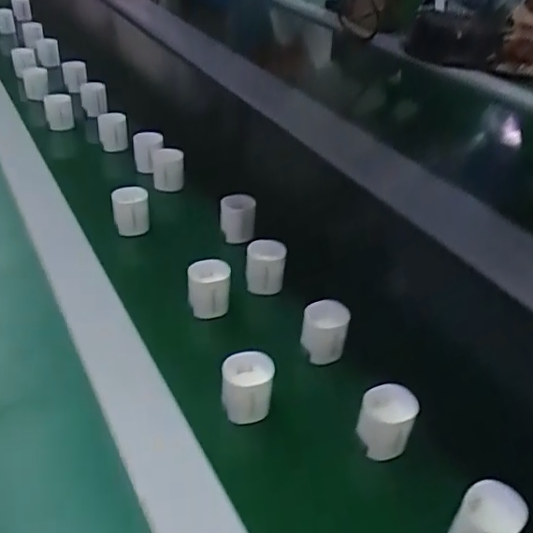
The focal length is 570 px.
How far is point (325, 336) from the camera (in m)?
0.396
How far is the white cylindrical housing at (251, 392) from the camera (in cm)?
35.9
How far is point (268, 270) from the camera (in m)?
0.453
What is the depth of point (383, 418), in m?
0.328
